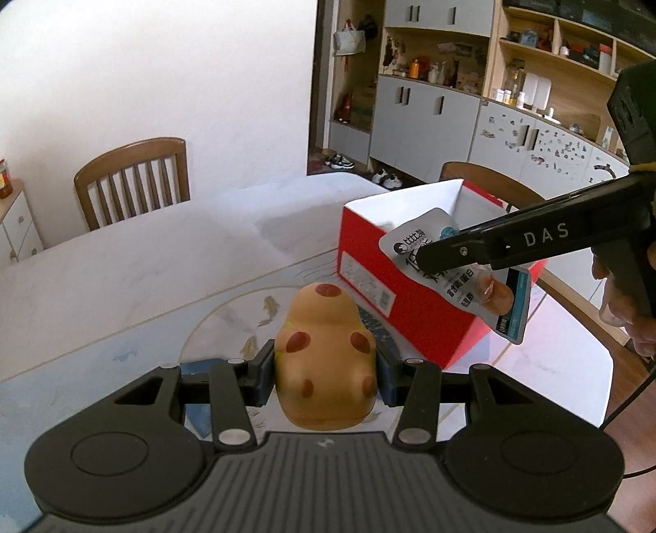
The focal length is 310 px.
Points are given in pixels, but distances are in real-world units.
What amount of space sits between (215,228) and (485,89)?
2062 mm

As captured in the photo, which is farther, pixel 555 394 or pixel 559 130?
pixel 559 130

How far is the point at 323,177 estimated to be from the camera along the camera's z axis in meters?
0.727

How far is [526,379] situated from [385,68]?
279.1 cm

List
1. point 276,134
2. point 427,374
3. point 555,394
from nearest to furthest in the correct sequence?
point 427,374
point 555,394
point 276,134

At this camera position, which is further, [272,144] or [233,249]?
[272,144]

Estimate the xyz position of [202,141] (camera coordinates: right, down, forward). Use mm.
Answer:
(-521, -525, 1083)

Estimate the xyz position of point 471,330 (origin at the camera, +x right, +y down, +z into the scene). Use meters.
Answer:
(0.142, 0.060, 0.276)

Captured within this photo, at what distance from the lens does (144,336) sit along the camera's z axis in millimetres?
311

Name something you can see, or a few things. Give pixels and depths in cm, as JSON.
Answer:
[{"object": "printed mat", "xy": [144, 349], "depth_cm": 29.7}, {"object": "red box", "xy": [410, 316], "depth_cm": 33.3}, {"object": "tan spotted plush toy", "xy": [324, 353], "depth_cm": 11.0}]

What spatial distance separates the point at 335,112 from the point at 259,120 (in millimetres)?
2102

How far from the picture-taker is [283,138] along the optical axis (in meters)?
1.288

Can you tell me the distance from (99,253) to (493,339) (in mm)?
632

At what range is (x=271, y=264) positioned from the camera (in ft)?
1.458

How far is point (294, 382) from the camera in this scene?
4.12 inches

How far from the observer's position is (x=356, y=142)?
9.367 feet

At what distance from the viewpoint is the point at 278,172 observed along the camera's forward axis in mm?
1386

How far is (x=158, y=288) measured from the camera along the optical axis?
37.7 cm
